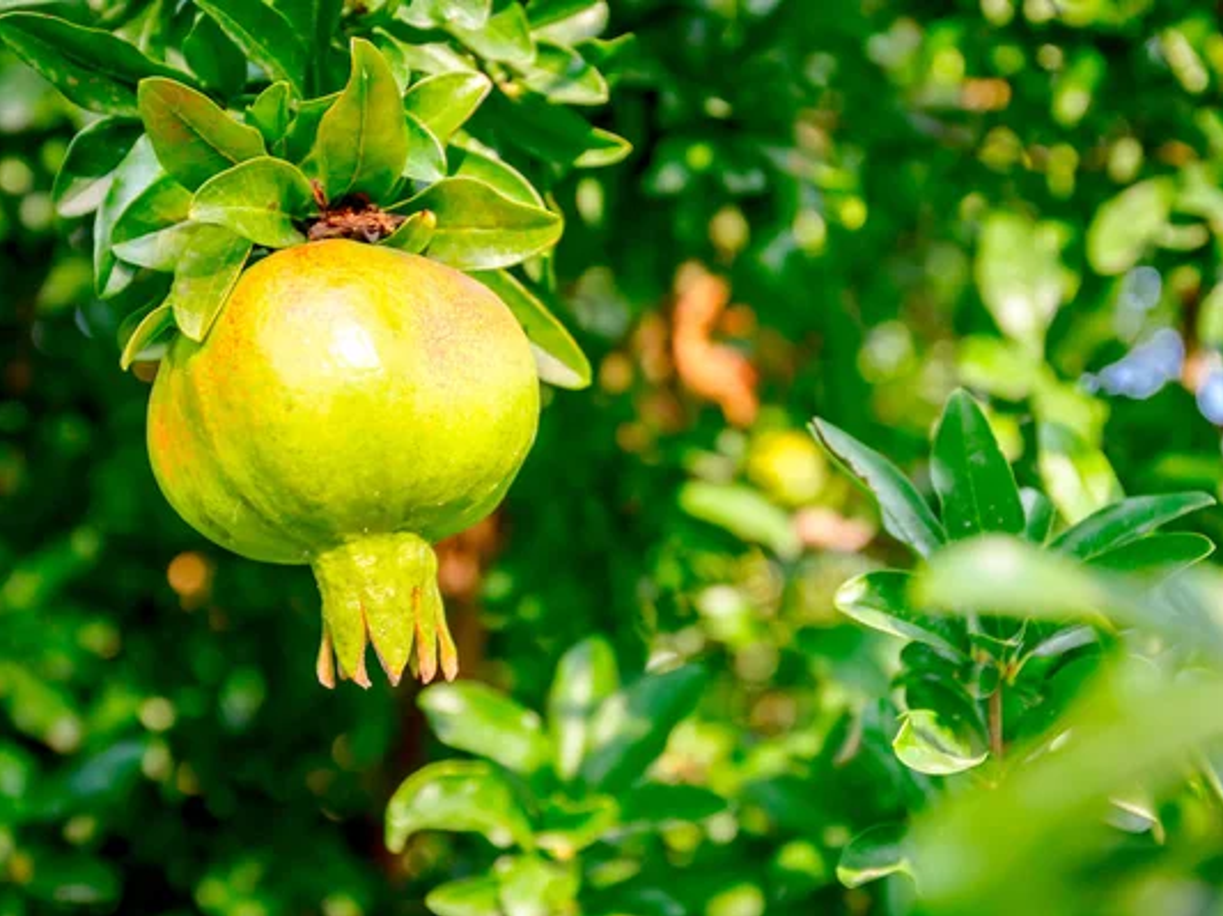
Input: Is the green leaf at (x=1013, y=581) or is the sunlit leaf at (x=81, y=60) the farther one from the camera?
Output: The sunlit leaf
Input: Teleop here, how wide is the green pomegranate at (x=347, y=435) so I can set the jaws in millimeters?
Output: 84 mm
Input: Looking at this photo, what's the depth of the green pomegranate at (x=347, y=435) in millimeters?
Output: 455 mm
